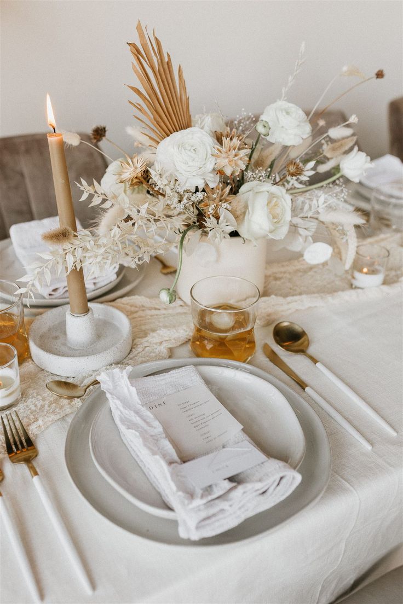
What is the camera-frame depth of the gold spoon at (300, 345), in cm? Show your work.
Opposite edges: (272, 333), (397, 432)
Real size across the view: about 27.5 cm
Size in pixels = sqrt((397 - 272)^2 + (432 - 333)^2) = 159 px
Focal length: about 510 px
Depth = focal length * real size / size in pixels = 510 * 27.5 / 159 = 88.2 cm
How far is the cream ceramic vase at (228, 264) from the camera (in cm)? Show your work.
Opposite edges: (179, 275), (265, 265)
Real size across the view: about 15.9 cm
Size in pixels = sqrt((265 - 179)^2 + (275 - 265)^2) = 87 px
Depth = focal length * real size / size in pixels = 510 * 15.9 / 87 = 93.2 cm
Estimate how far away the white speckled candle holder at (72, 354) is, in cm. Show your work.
Opposite edges: (28, 340), (132, 340)
Real size across the view: about 16.8 cm
Size in pixels = 132 - 28 = 104 px
Depth = focal length * real size / size in pixels = 510 * 16.8 / 104 = 82.4 cm
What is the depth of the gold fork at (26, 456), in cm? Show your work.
Opposite edges: (2, 413), (93, 593)
Real size across the view: about 24.2 cm
Size in pixels = sqrt((93 - 2)^2 + (593 - 413)^2) = 202 px
Depth = focal length * real size / size in pixels = 510 * 24.2 / 202 = 61.1 cm
